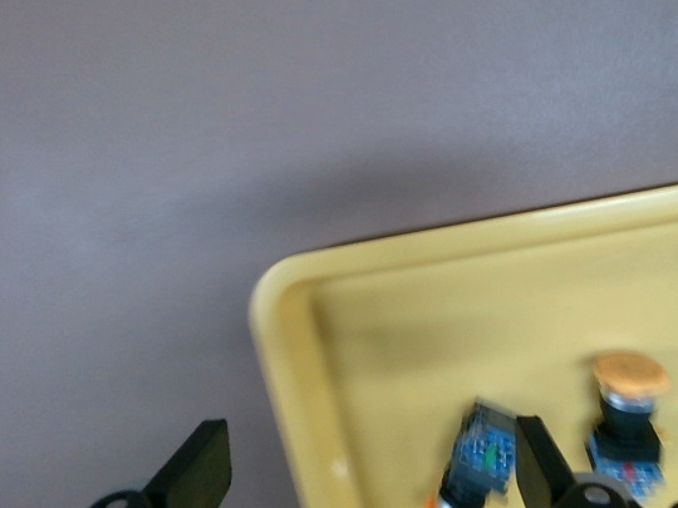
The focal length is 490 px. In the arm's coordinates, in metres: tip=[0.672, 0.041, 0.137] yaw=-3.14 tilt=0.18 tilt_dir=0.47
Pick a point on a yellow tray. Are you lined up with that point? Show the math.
Yellow tray: pixel (383, 334)
Where the gripper would land: (420, 303)
Gap right in the picture ≈ -0.023 m
Gap up in the picture ≈ -0.020 m
Picture right, in the arm's axes = (cos(yaw), sin(yaw)) = (cos(-3.14), sin(-3.14)) = (-1.000, -0.002)
Picture up, in the arm's axes = (-sin(yaw), cos(yaw)) = (0.002, -1.000)
Move = gap right × picture right + gap up × picture up = -0.023 × (-1.000, -0.002) + (-0.020) × (0.002, -1.000) = (0.023, 0.020) m
Goal = tip + move = (0.672, 0.041) + (0.023, 0.020) = (0.695, 0.061) m
Distance to move = √(0.023² + 0.020²) = 0.030 m
Lined up (within 0.02 m)? 0.030 ≥ 0.02, so no
